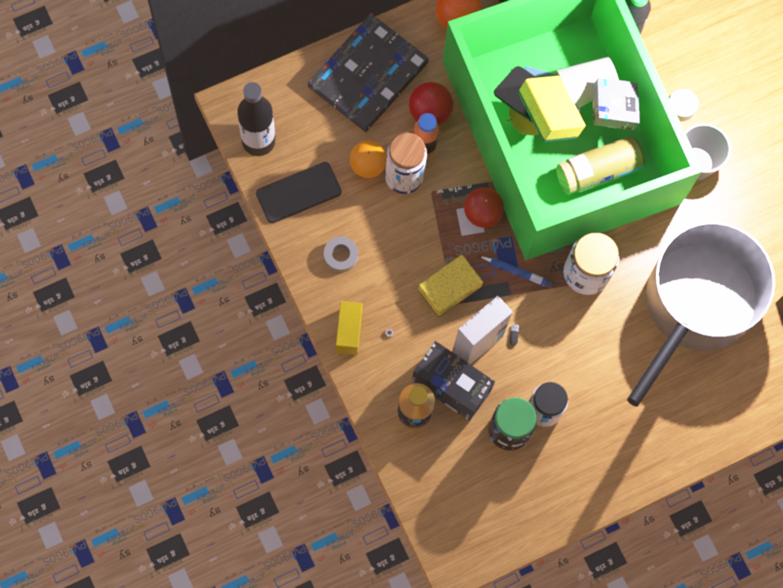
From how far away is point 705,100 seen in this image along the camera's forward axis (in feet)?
9.928

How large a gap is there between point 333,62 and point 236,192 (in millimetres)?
748

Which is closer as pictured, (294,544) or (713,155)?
(713,155)

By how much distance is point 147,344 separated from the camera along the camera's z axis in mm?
3582

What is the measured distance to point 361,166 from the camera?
9.569ft

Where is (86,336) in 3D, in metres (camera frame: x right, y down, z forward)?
(-0.651, 0.092, 3.582)

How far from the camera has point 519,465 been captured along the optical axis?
2.837 meters

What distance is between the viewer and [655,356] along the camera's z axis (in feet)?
9.097

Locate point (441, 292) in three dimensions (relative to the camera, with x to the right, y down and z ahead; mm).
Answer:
(86, -2, 2878)

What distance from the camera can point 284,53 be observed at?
11.119 ft

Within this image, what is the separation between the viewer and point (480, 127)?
291.0 centimetres

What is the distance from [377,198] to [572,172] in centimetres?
34.5

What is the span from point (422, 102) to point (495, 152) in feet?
0.552

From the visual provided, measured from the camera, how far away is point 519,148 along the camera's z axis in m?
2.986

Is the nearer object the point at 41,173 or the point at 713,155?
the point at 713,155

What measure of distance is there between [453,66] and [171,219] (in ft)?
3.126

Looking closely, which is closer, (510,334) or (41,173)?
(510,334)

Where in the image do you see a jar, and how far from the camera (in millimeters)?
[512, 424], 2741 millimeters
